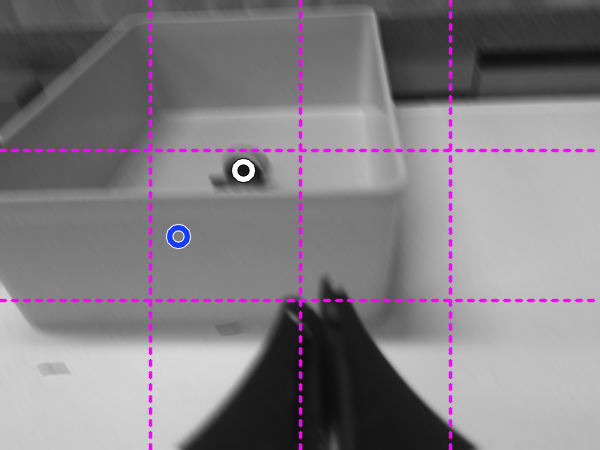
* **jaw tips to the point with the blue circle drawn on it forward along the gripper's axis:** 162 millimetres
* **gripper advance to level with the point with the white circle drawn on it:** 300 millimetres
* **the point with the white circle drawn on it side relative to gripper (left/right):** left
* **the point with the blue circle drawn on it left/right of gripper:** left
